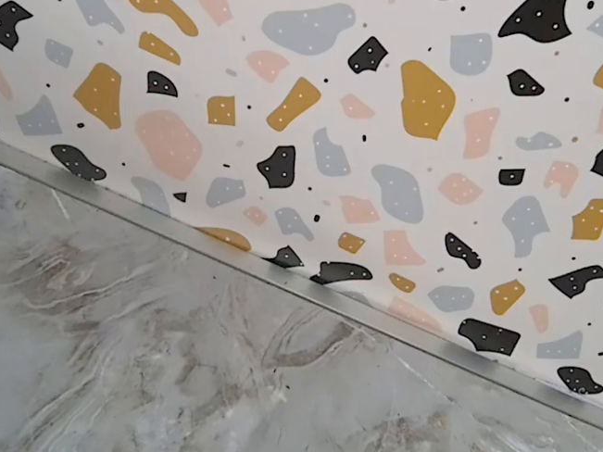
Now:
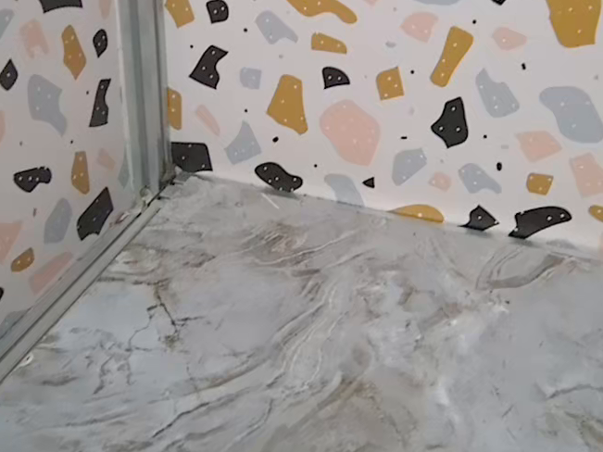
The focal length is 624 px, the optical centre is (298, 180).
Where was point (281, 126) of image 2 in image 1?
[89, 114]
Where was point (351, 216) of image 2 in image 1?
[151, 241]
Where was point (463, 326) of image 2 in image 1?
[237, 419]
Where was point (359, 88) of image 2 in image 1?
[187, 104]
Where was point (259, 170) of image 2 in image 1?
[56, 150]
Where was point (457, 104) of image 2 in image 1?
[289, 151]
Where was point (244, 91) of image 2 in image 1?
[49, 64]
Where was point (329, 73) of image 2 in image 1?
[155, 78]
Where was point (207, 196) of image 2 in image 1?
out of view
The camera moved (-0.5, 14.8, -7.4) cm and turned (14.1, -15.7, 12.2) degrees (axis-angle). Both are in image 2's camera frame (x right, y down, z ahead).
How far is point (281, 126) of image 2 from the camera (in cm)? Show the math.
Match in image 1: (89, 114)
Lens distortion: small
Corrected for the turn = (89, 114) rotated by (-14.1, 15.7, -12.2) degrees = (273, 294)
Shift in y = 294 - 126 = 168 px
Pixels from centre = 294 - 180 = 114 px
Depth = (focal length * move down - pixels from centre * move ahead) / shift = (624 * 14.8 - 114 * (-7.4)) / 168 = (9235.2 - (-843.6)) / 168 = 10078.8 / 168 = 60.0 cm
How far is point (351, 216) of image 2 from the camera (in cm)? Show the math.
Match in image 1: (151, 241)
Lens distortion: small
Corrected for the turn = (151, 241) rotated by (-14.1, 15.7, -12.2) degrees = (354, 413)
Shift in y = 413 - 216 = 197 px
Pixels from centre = 413 - 180 = 233 px
Depth = (focal length * move down - pixels from centre * move ahead) / shift = (624 * 14.8 - 233 * (-7.4)) / 197 = (9235.2 - (-1724.2)) / 197 = 10959.4 / 197 = 55.6 cm
